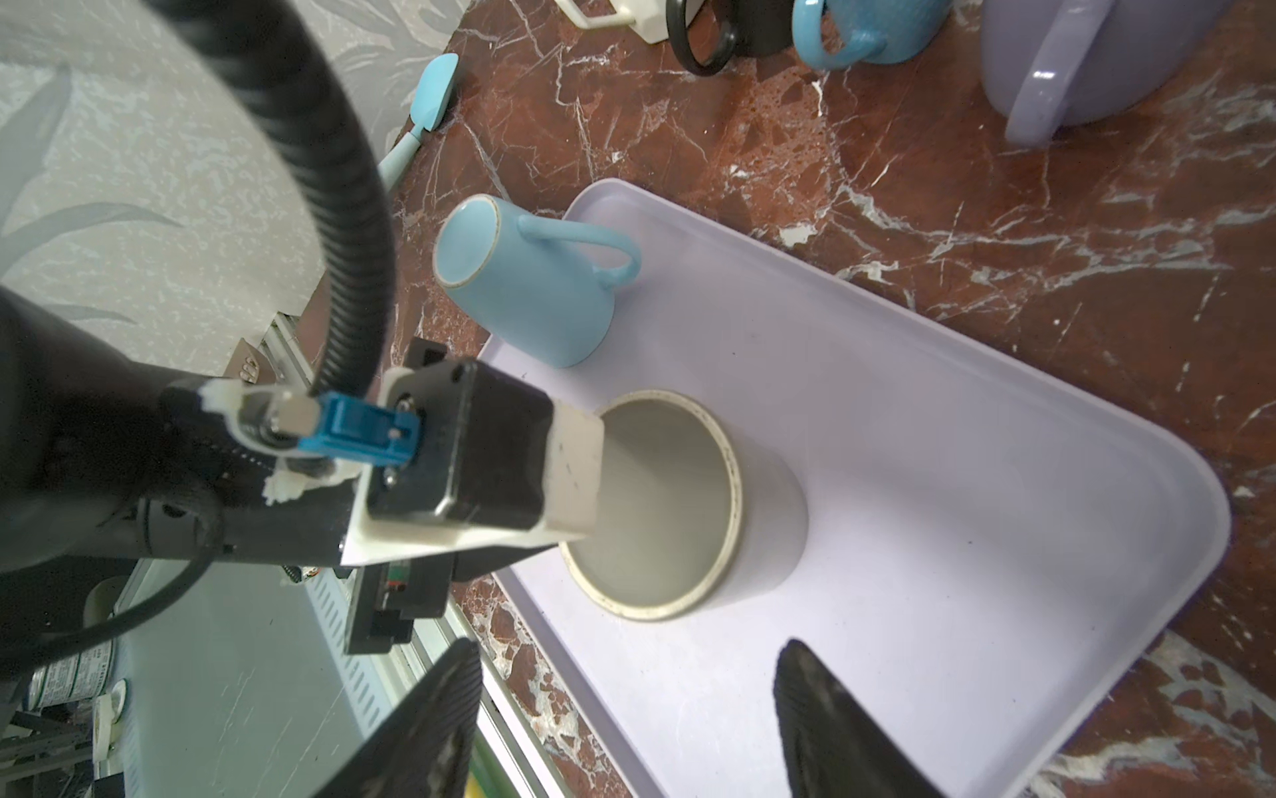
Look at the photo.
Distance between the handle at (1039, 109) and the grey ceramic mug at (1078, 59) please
About 1.5 cm apart.

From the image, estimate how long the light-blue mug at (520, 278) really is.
About 12.1 cm.

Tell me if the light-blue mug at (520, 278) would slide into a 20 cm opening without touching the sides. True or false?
true

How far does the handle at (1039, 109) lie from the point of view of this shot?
The handle at (1039, 109) sits about 17.4 cm away.

